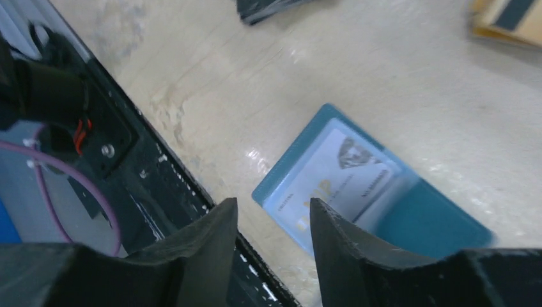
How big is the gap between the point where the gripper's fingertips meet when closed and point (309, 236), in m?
0.081

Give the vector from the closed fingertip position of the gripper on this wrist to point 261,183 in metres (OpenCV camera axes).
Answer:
(-0.011, -0.003, 0.094)

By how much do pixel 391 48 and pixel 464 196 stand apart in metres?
0.119

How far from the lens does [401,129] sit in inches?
8.11

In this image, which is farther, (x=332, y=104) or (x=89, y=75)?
(x=89, y=75)

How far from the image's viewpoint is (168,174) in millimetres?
284

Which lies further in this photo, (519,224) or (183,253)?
(519,224)

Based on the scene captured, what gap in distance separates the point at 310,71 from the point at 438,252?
16.1 centimetres

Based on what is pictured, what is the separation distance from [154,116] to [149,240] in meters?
0.131

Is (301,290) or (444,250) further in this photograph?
(301,290)

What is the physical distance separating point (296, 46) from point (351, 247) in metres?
0.200

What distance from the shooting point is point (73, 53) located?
33.6 centimetres

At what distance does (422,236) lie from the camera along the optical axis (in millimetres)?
168

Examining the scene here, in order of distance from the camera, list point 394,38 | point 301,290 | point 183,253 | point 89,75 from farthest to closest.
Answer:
point 89,75 > point 301,290 > point 394,38 > point 183,253

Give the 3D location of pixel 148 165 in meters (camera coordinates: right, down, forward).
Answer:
(-0.136, 0.009, 0.295)

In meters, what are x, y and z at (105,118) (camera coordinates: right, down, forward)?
(-0.192, -0.044, 0.309)

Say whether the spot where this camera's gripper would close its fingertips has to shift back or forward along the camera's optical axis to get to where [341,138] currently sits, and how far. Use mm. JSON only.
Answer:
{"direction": "forward", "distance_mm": 59}

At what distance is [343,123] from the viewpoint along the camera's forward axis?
209 millimetres

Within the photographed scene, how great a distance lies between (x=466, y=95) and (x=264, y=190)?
0.545ft

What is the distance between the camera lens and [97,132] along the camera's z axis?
0.313 meters

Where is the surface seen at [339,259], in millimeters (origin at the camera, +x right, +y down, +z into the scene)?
(18, 30, 80)

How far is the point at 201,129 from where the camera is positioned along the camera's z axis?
10.79 inches

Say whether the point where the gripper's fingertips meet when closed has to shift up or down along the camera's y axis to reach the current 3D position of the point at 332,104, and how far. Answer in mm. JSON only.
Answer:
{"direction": "up", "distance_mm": 69}

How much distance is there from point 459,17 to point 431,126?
78 mm

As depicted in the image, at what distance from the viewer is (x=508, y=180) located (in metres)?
0.181

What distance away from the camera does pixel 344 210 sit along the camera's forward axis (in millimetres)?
205

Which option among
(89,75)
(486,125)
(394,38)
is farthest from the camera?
(89,75)
